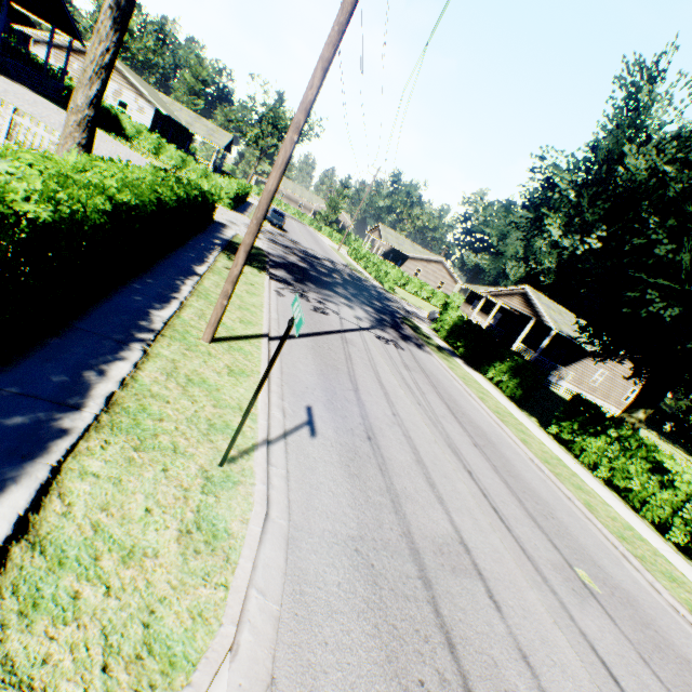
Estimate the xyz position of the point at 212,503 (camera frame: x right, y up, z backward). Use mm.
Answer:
(-1459, -1719, -3781)

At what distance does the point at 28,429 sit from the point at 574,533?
392 inches

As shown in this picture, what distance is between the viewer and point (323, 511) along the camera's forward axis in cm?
463

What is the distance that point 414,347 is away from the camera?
17062mm

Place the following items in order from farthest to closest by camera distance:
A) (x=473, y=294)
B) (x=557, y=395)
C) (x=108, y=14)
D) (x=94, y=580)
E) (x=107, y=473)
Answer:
1. (x=473, y=294)
2. (x=557, y=395)
3. (x=108, y=14)
4. (x=107, y=473)
5. (x=94, y=580)

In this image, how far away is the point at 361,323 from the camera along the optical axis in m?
15.8

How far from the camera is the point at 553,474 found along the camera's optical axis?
1026 centimetres

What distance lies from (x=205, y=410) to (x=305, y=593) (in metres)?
2.76

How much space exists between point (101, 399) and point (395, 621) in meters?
4.28

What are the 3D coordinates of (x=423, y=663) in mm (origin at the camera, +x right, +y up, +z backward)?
(775, -3181, -3469)

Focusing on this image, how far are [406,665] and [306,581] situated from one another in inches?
47.8

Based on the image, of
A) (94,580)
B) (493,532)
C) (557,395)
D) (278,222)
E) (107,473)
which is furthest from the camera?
(278,222)

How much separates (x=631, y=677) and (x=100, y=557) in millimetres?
6811

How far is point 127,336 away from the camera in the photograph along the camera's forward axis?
573cm

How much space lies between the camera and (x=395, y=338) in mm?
16531

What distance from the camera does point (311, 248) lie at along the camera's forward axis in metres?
35.4

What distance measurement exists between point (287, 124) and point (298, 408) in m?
58.2

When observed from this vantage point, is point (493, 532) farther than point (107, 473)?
Yes

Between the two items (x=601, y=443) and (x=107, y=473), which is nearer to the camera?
(x=107, y=473)

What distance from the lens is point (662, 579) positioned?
7.67m

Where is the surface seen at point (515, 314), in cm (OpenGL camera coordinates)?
(1909, 360, -3903)

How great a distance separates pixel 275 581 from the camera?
3.46 metres

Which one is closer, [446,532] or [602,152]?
[446,532]
